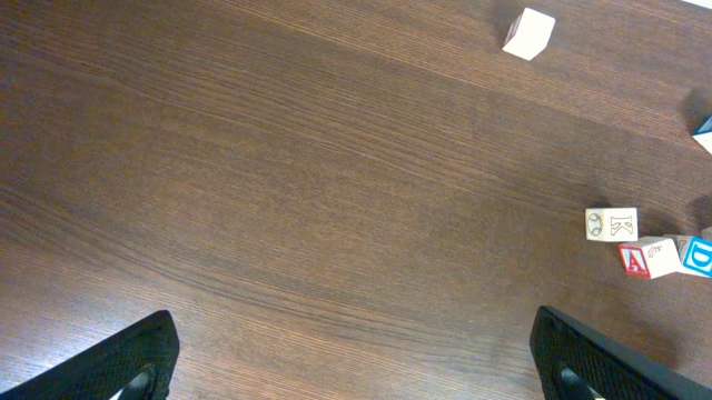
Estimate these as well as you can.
[request] Tell me the distance from the camera to the point at (x=214, y=348). In cm, please.
[reply] 33.7 centimeters
[request] Where along the depth axis is the point at (x=94, y=288), counting from the camera (cm)?
[reply] 33.6 centimeters
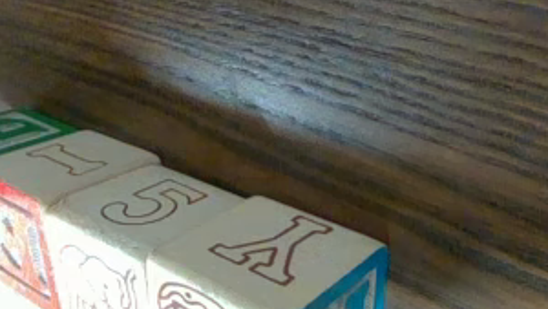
[request] Tell me the distance from the camera to the point at (x=426, y=297). In cm, please.
[reply] 10.4 centimeters
[request] Where along the depth axis is the point at (x=167, y=112), counting from the camera (cm)?
[reply] 13.7 centimeters
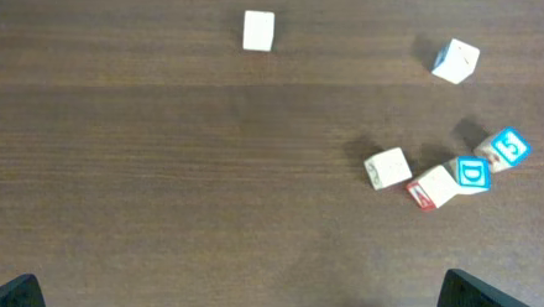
[request] Tell me the distance from the camera to the point at (x=280, y=120). In cm, please.
[reply] 42.6 centimeters
[request] Where along the depth axis is the point at (x=110, y=253), counting from the camera (cm)?
[reply] 37.4 centimeters
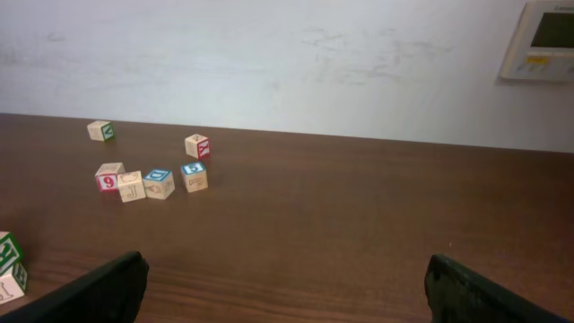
[request] Tell me the distance from the camera to the point at (x=473, y=77). In cm, please.
[reply] 53.7 centimeters
[request] Where along the depth axis is the point at (x=169, y=123), counting from the camera (cm)?
[reply] 66.1 centimeters
